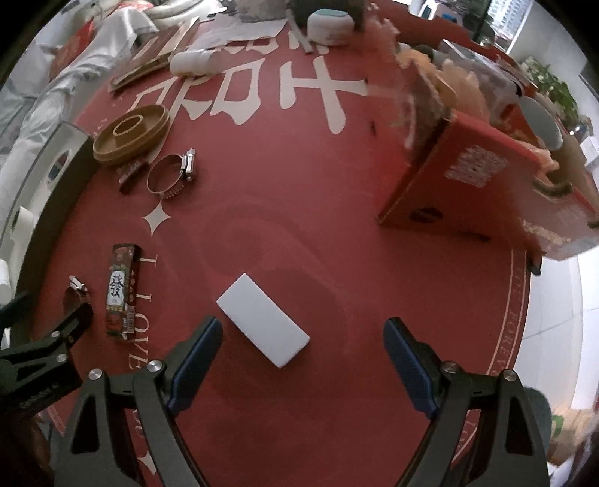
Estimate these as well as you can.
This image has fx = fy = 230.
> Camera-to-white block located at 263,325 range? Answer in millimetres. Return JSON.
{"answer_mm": 114}
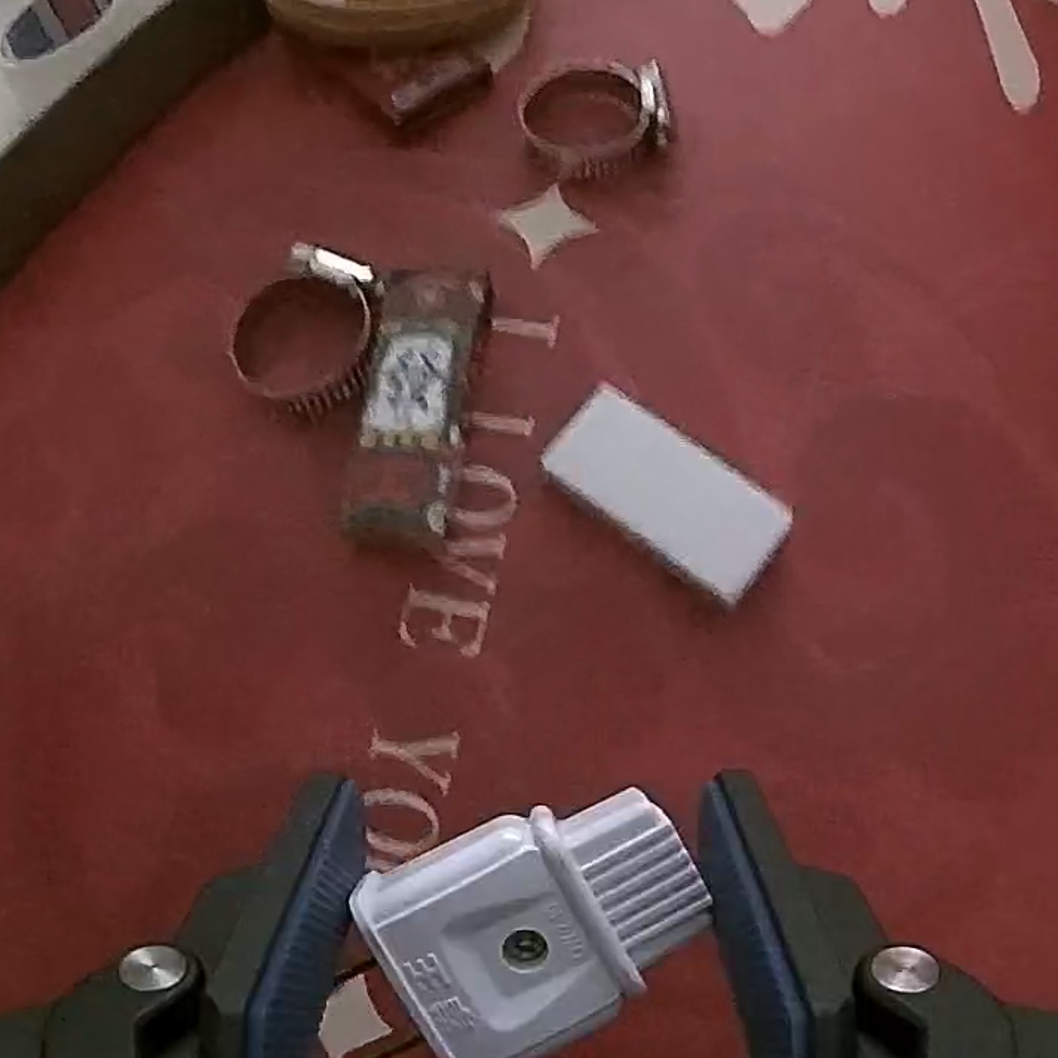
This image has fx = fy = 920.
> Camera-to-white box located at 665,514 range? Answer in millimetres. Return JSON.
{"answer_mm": 187}
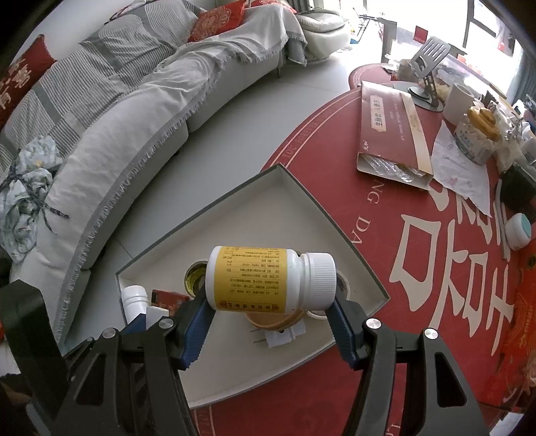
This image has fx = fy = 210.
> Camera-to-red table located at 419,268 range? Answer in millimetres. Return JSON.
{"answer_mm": 207}
